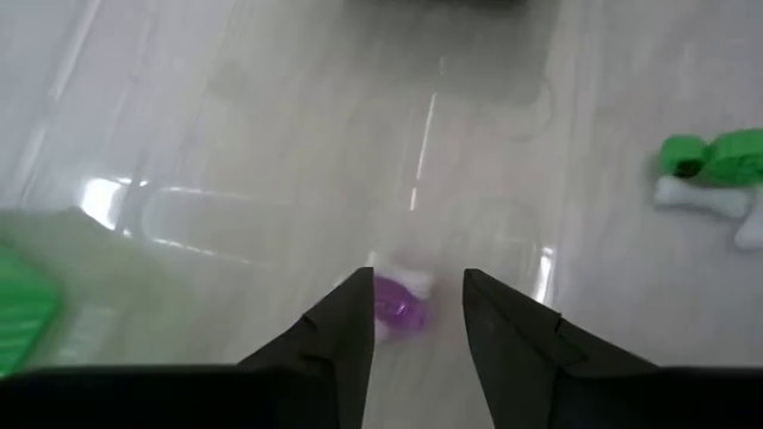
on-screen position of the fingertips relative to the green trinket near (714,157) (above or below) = below
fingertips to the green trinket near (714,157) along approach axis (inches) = 0.7
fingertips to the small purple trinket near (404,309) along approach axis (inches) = 0.6
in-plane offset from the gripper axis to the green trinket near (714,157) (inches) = 3.5 to the right, then 1.3 up
